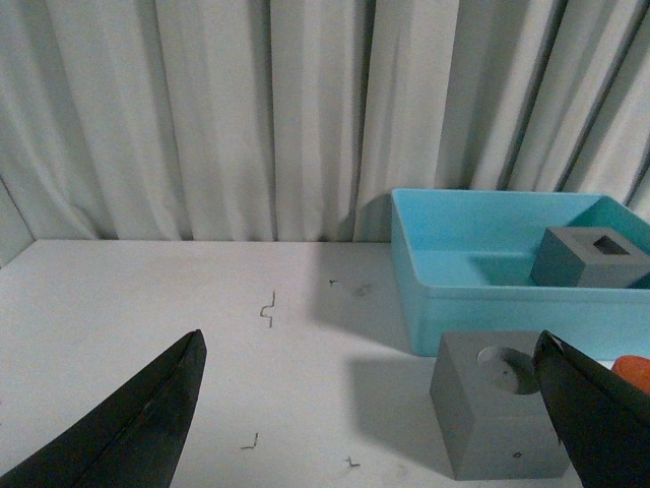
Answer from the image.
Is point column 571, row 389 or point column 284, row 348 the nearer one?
Point column 571, row 389
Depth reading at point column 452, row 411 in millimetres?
335 mm
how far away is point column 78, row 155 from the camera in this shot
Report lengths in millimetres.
560 mm
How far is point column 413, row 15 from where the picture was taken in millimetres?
452 mm
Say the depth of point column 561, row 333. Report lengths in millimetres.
417 mm
